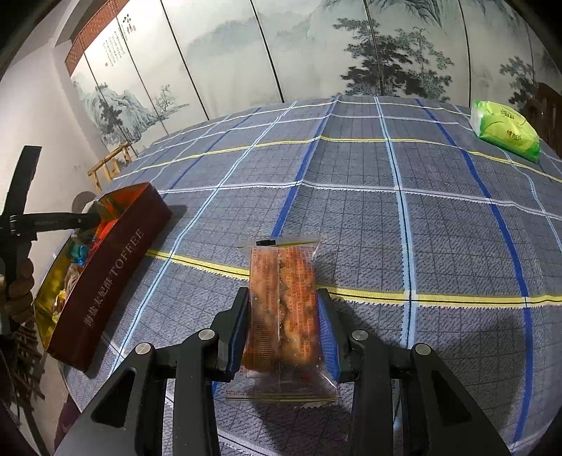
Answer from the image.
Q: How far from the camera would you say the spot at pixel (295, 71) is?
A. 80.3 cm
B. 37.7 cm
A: A
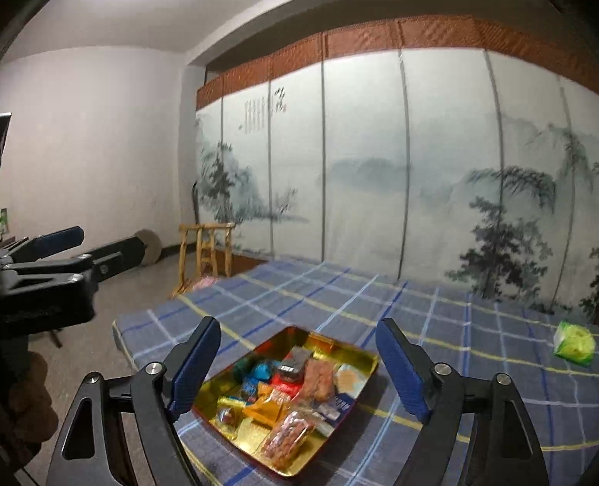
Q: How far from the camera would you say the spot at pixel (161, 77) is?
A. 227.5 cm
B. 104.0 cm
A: A
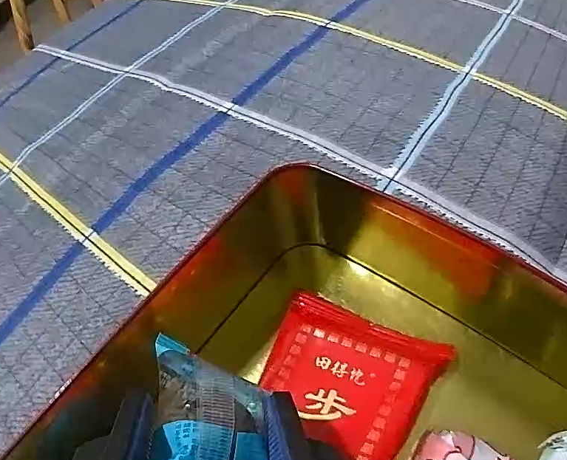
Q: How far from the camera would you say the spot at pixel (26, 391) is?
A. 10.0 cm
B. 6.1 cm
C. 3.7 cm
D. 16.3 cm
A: D
